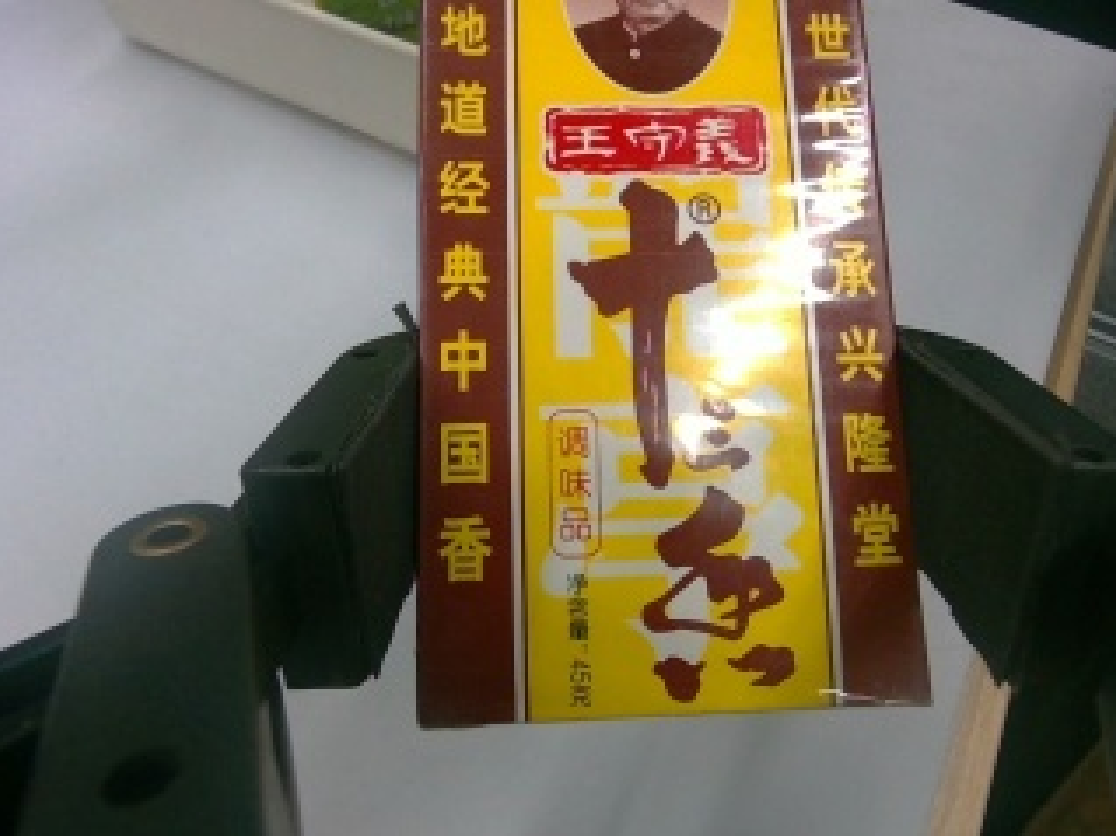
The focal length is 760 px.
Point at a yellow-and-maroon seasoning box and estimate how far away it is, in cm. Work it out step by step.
Position in the image: (666, 571)
Endpoints: (426, 364), (894, 341)
Apparent span = √((894 - 426)² + (364 - 341)²) = 469 px
Real span ≈ 5.1 cm
Depth = focal length × real span / apparent span = 760 × 5.1 / 469 = 8.3 cm
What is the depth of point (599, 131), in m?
0.09
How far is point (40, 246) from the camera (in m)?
0.24
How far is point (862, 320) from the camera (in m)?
0.09
